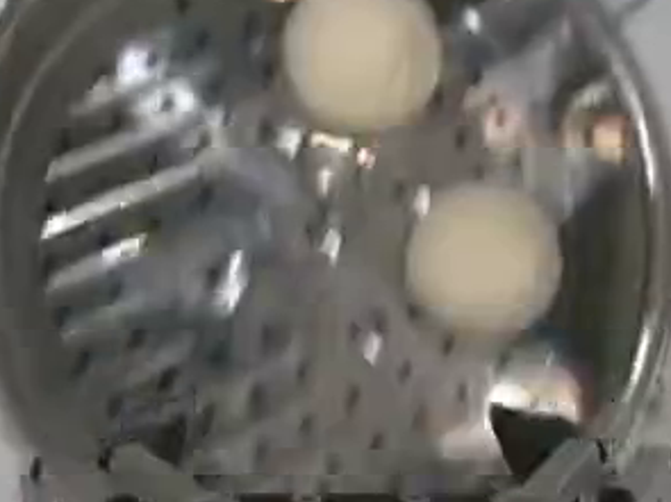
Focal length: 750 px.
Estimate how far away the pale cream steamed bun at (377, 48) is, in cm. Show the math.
True size ≈ 7.3 cm
Opposite edges: (283, 48), (440, 48)
Apparent size = 440 - 283 = 157 px
Distance = focal length · true size / apparent size = 750 · 7.3 / 157 = 34.9 cm
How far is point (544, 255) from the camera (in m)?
0.328
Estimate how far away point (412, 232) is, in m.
0.360
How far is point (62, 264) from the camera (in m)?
0.324
